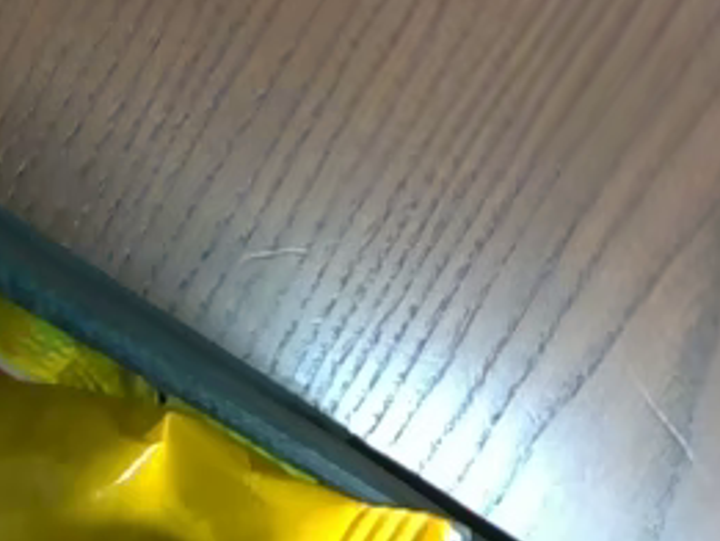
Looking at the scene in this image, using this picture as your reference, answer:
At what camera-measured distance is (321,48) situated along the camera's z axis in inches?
6.25

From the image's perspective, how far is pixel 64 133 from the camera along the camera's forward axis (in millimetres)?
139

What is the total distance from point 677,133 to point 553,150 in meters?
0.03

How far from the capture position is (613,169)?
0.19m

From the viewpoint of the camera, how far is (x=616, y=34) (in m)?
0.19

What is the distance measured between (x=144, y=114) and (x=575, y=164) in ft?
0.28

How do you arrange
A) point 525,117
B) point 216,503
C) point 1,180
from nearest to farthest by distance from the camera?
point 216,503 → point 1,180 → point 525,117

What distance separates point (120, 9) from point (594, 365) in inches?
4.66

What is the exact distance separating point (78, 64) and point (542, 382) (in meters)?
0.11

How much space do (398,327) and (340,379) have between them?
0.049 ft

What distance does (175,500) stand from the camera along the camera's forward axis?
9.2 cm

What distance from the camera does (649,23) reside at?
191mm

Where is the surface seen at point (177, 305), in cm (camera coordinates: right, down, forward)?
(-3.1, 0.6, 15.2)

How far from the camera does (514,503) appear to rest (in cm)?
19.1

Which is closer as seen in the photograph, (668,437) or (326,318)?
(326,318)

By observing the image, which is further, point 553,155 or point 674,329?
point 674,329

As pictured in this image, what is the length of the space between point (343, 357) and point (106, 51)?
0.227 feet

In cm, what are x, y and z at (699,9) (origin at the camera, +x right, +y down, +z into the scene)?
(6.5, -5.1, 19.6)

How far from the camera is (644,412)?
20.4 centimetres

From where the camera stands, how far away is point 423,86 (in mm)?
169

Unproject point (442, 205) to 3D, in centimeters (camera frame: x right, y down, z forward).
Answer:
(1.4, -1.2, 17.4)

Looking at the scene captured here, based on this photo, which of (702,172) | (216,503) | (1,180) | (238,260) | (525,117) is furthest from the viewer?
(702,172)
